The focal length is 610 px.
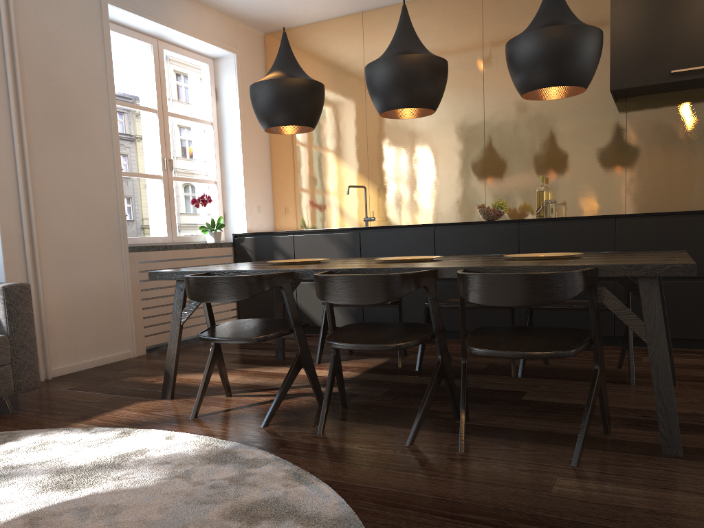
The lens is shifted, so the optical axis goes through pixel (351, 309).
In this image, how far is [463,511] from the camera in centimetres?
178

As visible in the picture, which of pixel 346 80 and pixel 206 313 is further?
pixel 346 80

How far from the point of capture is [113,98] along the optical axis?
4.27 metres

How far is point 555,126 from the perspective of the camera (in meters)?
4.77

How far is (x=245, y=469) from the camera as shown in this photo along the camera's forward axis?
2.16 m

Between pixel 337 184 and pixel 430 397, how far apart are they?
11.8 feet

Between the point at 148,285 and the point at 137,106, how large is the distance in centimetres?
145

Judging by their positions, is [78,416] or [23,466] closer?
[23,466]

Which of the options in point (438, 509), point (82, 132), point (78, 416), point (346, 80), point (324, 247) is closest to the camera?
point (438, 509)

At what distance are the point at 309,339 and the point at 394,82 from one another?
252cm

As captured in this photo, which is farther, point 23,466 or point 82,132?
point 82,132

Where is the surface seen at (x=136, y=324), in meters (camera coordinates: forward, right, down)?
(4.49, -1.59, 0.11)

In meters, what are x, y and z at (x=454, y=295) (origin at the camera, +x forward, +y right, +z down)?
(4.59, 0.78, -0.10)

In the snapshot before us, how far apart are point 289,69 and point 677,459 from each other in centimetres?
256

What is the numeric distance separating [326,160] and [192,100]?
1883 inches

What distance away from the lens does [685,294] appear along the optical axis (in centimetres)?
389

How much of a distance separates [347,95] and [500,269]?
372 cm

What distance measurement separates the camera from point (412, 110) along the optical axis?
3.18 meters

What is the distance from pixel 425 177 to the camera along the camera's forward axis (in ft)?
17.4

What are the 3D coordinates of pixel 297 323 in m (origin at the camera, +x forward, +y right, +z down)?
(2.81, -0.25, 0.06)

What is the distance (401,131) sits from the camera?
535 centimetres

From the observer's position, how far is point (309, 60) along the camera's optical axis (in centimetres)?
567

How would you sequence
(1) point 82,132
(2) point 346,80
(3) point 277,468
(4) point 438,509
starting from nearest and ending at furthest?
(4) point 438,509, (3) point 277,468, (1) point 82,132, (2) point 346,80
